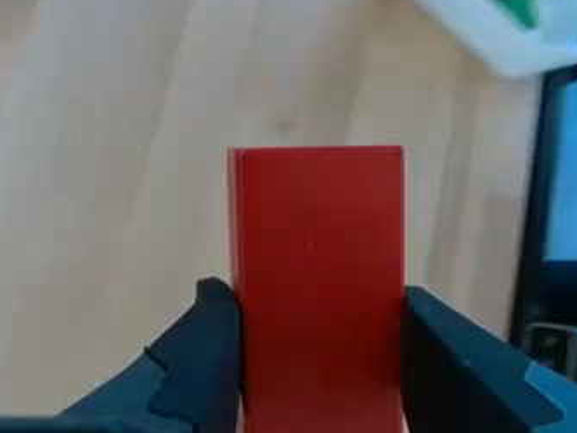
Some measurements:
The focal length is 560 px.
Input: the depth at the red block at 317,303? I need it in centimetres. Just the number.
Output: 9.8
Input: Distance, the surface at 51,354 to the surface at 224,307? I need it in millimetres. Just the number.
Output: 281
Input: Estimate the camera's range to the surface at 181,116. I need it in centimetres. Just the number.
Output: 38.4
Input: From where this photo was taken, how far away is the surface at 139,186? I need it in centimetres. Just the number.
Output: 36.6
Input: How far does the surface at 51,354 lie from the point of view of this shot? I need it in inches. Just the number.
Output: 13.0
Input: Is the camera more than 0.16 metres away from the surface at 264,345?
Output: no
